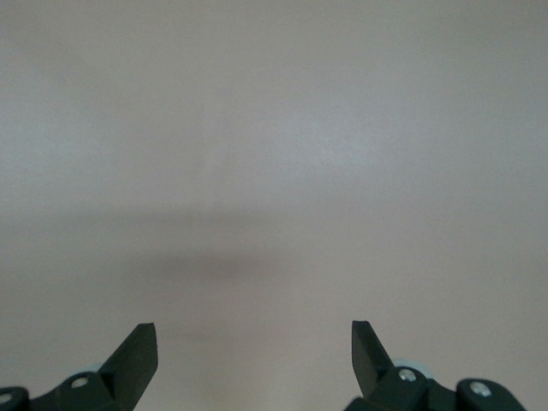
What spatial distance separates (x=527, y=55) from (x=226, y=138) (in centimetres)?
52.8

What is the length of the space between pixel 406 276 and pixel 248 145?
14.53 inches

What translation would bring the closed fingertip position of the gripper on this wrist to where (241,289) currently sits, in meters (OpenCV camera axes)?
(-0.054, 0.092, 0.444)

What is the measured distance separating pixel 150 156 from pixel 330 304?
1.379 ft

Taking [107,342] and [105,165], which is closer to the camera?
[105,165]

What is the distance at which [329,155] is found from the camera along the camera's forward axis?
22.75 inches

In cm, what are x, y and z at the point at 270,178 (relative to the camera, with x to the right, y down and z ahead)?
(-1.1, -5.0, 58.4)

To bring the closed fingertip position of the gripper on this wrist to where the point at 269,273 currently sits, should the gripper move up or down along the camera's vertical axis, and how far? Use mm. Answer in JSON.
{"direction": "down", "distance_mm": 62}

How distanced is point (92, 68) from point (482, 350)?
868 millimetres

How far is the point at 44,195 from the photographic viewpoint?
590mm

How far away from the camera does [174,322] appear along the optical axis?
616mm

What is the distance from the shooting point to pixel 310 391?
2.063ft

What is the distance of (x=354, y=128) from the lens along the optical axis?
22.52 inches

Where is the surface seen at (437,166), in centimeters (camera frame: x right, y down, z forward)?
(28.2, -7.1, 57.8)

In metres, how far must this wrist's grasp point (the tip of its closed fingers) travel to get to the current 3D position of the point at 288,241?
0.43

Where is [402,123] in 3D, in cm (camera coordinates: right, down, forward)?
(21.9, -14.4, 57.0)

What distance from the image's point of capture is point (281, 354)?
2.037 ft

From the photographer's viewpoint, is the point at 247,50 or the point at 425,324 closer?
the point at 247,50

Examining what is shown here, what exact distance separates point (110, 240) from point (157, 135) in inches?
8.21

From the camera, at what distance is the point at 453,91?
0.56 meters

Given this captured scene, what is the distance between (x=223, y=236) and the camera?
0.60 metres

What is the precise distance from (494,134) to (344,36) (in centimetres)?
30.9

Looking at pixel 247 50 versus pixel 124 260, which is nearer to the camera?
pixel 247 50

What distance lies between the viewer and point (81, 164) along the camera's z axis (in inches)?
22.99

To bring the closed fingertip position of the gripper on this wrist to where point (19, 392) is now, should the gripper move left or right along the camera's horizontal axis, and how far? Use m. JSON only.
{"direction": "left", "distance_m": 0.066}
